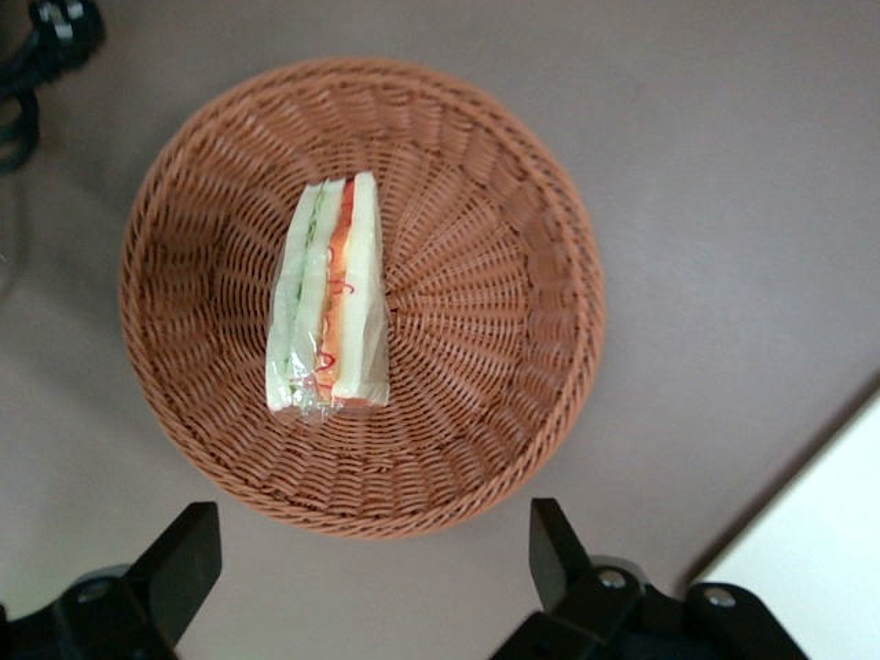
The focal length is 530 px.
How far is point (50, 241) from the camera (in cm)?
37.4
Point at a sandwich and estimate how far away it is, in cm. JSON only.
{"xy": [330, 296], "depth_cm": 27.9}
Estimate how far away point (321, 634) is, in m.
0.435
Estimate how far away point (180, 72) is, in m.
0.347
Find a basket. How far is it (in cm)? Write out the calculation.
Position in the image: (550, 275)
Edge pixels: (118, 299), (604, 299)
Size in the image = 604 − 118 = 486 px
True size ≈ 29.4 cm
Depth = focal length × true size / size in the image = 530 × 29.4 / 486 = 32.1 cm
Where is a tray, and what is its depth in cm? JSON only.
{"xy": [825, 552], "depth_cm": 39.7}
